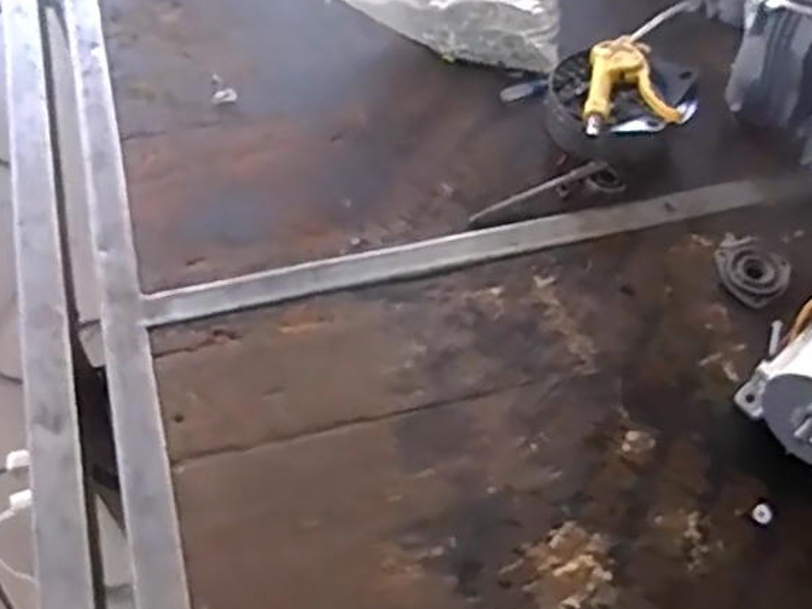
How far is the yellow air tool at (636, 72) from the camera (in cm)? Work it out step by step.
Edges: (582, 112), (691, 112)
Real size across the view: about 10.9 cm
Size in the image = 691 - 582 = 109 px
Focal length: about 870 px
Distance from the camera = focal length * real size / size in the image = 870 * 10.9 / 109 = 87.0 cm
